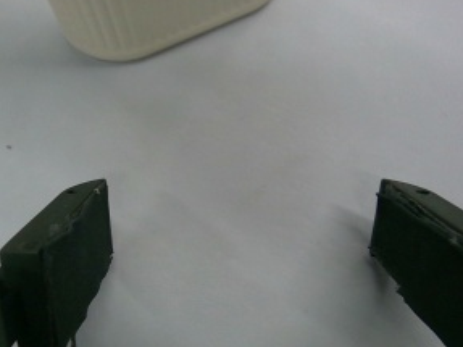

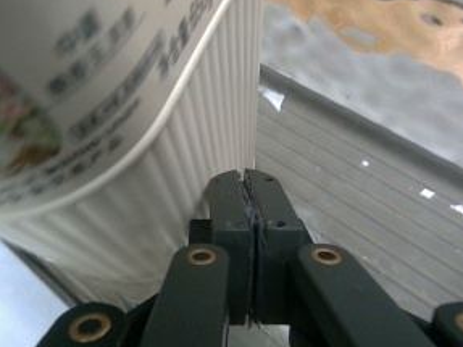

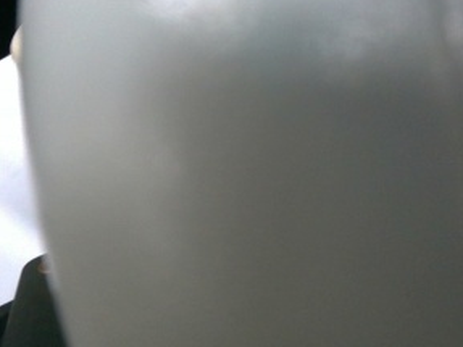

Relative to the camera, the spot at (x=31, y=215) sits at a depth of 32 centimeters.
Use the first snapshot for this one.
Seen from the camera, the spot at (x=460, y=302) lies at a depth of 6 centimeters.
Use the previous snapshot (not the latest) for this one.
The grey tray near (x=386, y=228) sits 17 centimeters from the camera.
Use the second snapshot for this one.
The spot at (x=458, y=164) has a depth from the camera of 18 centimeters.
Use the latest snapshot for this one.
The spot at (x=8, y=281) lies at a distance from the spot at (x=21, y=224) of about 5 centimeters.
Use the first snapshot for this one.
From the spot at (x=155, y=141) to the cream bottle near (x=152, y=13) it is 5 centimeters.
